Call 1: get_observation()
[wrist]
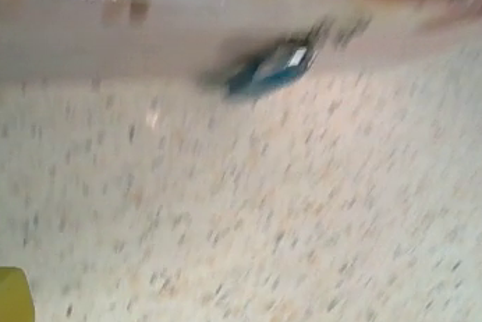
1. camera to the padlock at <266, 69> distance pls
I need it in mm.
The scene depth at the padlock at <266, 69> is 194 mm.
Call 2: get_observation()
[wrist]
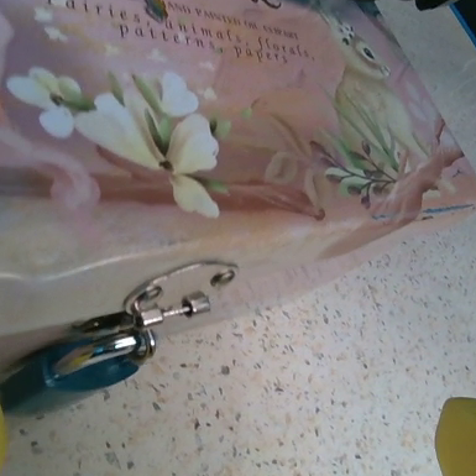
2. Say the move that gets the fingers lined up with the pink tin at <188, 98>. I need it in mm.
Depth aside, aligning with the pink tin at <188, 98> needs a move of 6 mm to the left and 56 mm up.
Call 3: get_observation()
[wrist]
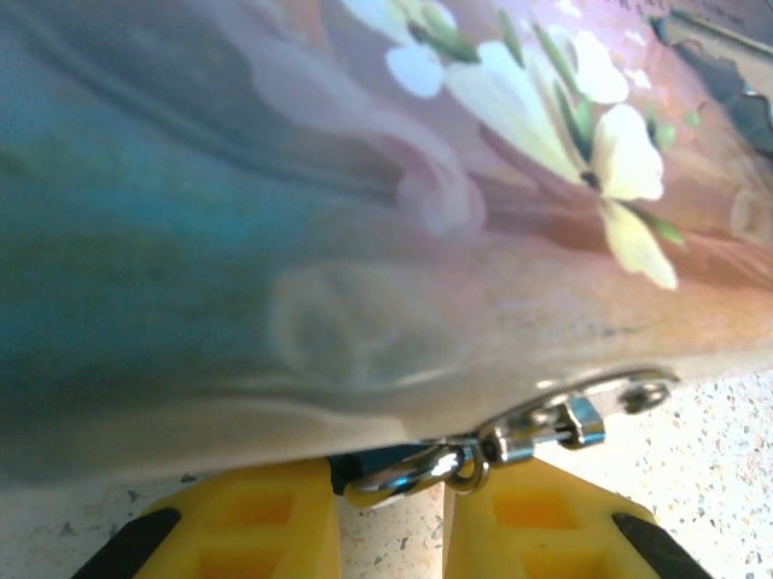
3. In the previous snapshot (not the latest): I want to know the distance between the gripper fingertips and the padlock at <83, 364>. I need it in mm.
The gap from the gripper tips to the padlock at <83, 364> is around 29 mm.
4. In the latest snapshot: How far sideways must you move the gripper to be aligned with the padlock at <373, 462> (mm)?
The left/right gap between the gripper fingers and the padlock at <373, 462> measures 3 mm to the left.
